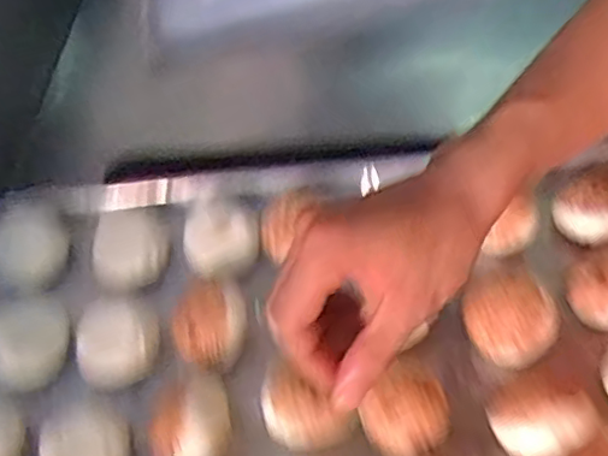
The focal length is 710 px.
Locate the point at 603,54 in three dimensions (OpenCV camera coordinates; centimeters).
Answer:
(15.8, -9.2, 36.2)

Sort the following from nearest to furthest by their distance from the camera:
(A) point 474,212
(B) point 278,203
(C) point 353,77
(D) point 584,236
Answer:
1. (A) point 474,212
2. (D) point 584,236
3. (B) point 278,203
4. (C) point 353,77

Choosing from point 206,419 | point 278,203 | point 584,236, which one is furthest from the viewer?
point 278,203

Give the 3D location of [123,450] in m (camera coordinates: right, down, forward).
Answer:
(-0.113, 0.141, 0.466)

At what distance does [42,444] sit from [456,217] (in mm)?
304

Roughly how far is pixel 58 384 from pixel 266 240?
172mm

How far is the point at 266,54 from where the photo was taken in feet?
2.52

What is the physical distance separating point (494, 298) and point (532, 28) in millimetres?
501

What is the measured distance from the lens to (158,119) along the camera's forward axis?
77.5cm

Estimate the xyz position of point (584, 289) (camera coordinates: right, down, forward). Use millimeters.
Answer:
(188, 41, 462)

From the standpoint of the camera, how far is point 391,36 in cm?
80.2

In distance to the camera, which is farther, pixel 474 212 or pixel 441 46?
pixel 441 46

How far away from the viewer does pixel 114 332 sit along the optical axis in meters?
0.52

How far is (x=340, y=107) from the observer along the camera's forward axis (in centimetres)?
84.3

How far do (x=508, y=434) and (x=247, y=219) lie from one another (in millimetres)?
252

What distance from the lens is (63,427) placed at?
0.47 m

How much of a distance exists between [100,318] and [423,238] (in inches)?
11.54

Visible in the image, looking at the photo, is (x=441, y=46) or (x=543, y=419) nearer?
(x=543, y=419)

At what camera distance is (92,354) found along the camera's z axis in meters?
0.51

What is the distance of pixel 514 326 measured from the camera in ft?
1.49

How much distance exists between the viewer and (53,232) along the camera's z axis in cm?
57.4

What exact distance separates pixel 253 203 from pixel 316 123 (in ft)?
1.02

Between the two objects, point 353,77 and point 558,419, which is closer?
point 558,419
